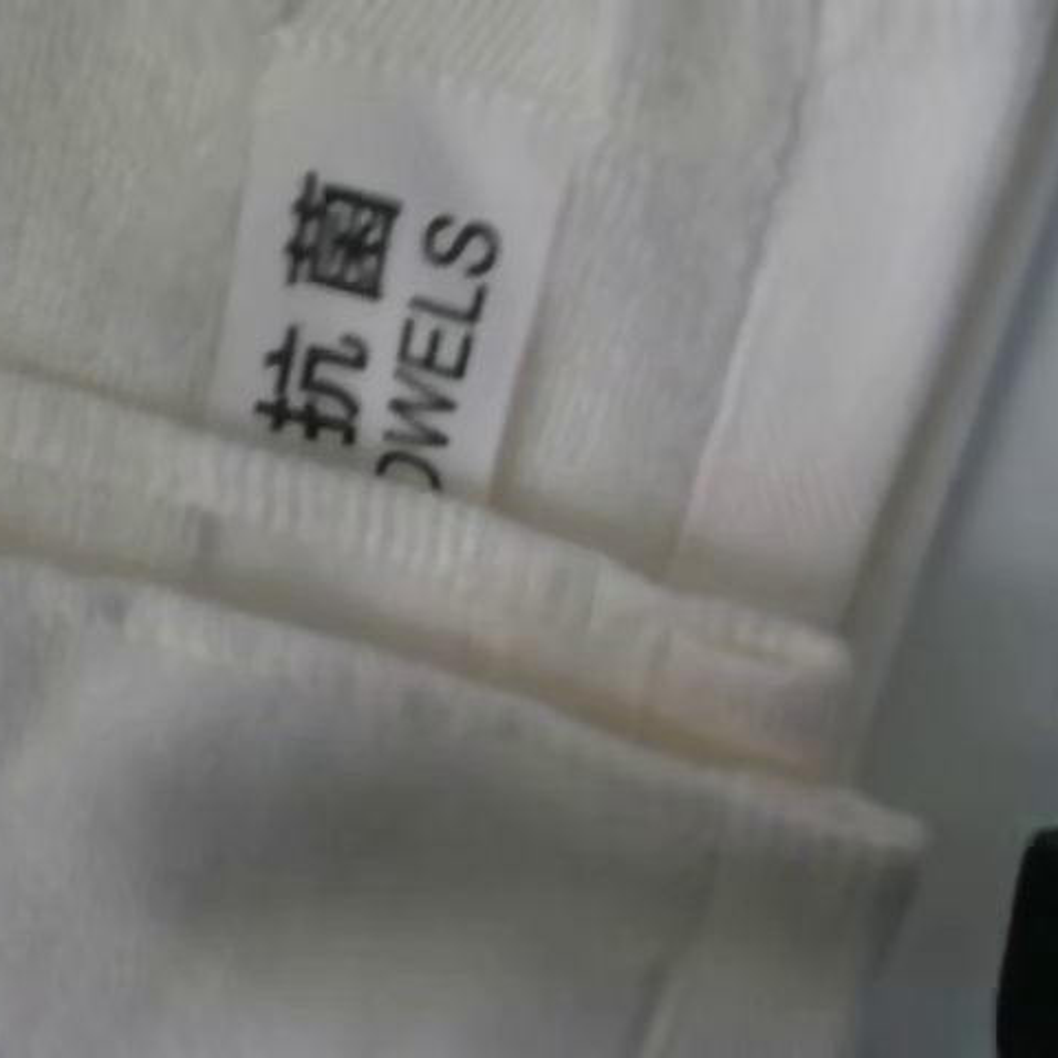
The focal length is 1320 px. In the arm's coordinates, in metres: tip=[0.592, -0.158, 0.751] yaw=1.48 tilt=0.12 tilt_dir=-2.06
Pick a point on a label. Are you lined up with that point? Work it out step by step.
Label: at (389, 309)
Spot straight below the gripper: (488, 798)
Offset right in the picture ~ -0.010 m
Offset up in the picture ~ 0.046 m
Picture right, in the arm's axes = (cos(yaw), sin(yaw)) = (cos(1.48), sin(1.48)) = (0.091, 0.996)
Picture up, in the arm's axes = (-sin(yaw), cos(yaw)) = (-0.996, 0.091)
Move = offset right * picture right + offset up * picture up = -0.010 * (0.091, 0.996) + 0.046 * (-0.996, 0.091) = (-0.047, -0.006) m
Goal = tip + move = (0.592, -0.158) + (-0.047, -0.006) = (0.545, -0.164) m
Length of the move = sqrt((-0.047)**2 + (-0.006)**2) = 0.047 m
Lined up (within 0.02 m)? 0.047 >= 0.02, so no
